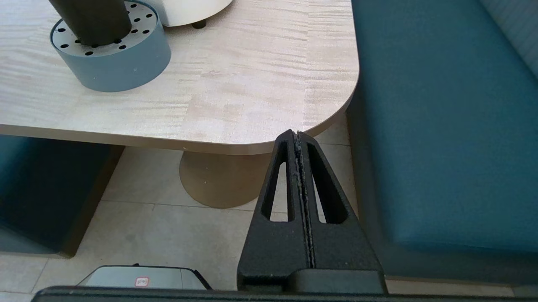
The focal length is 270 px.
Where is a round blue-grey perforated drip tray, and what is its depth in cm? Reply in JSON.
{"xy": [112, 67], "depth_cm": 29.8}
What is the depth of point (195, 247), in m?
0.914
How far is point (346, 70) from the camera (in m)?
0.327
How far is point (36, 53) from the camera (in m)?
0.361
